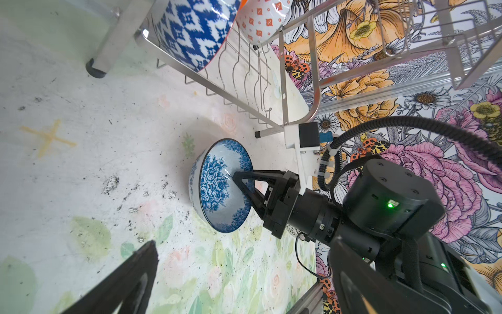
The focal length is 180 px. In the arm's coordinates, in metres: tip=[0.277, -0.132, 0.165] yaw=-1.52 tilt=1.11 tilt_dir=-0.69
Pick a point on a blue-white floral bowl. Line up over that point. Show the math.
Blue-white floral bowl: at (220, 203)
Going straight down, the gripper lands at: (121, 228)
Gap right in the image ≈ 0.119 m
Gap up in the image ≈ 0.022 m
Image right, in the arm's axes = (cos(yaw), sin(yaw)) = (cos(-1.52), sin(-1.52)) = (0.051, -0.999)
Image up, in the arm's axes = (-sin(yaw), cos(yaw)) = (0.999, 0.051)
Move = gap right · image right + gap up · image up = 0.119 · (0.051, -0.999) + 0.022 · (0.999, 0.051) = (0.028, -0.118) m
New position = tip + move = (0.277, -0.132) + (0.028, -0.118) = (0.305, -0.250) m
Distance to move = √(0.028² + (-0.118)²) = 0.121 m
Lined up before the move (within 0.02 m)? 0.121 ≥ 0.02, so no
